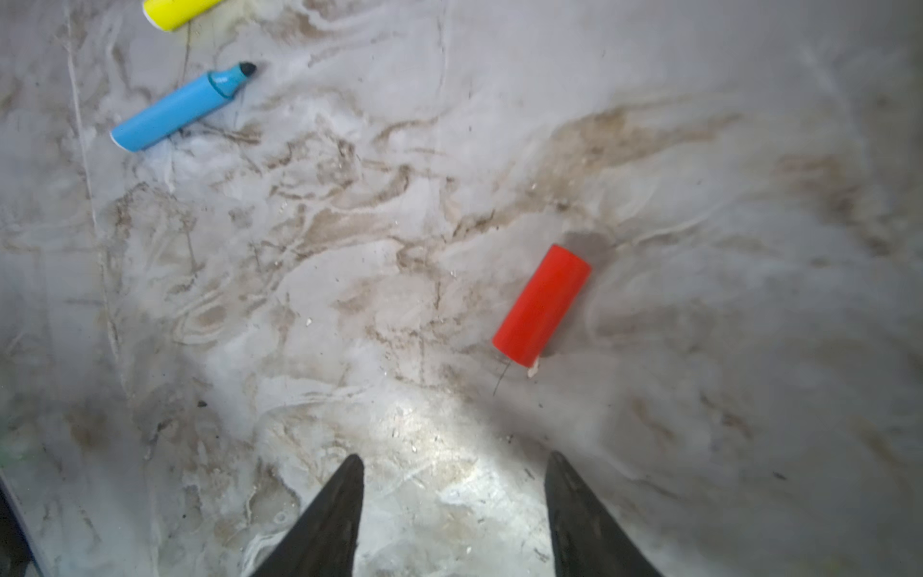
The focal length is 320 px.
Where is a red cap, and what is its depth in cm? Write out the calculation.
Pixel: (542, 304)
Edges: (519, 296), (561, 320)
Size in the image = √((561 - 519)² + (320 - 296)²) = 48 px
True size ≈ 1.6 cm
Distance from the camera = focal length × true size / size in the image = 320 × 1.6 / 48 = 10.7 cm
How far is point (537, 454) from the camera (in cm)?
11.8
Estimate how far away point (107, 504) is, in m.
0.216
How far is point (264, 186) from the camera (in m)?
0.175
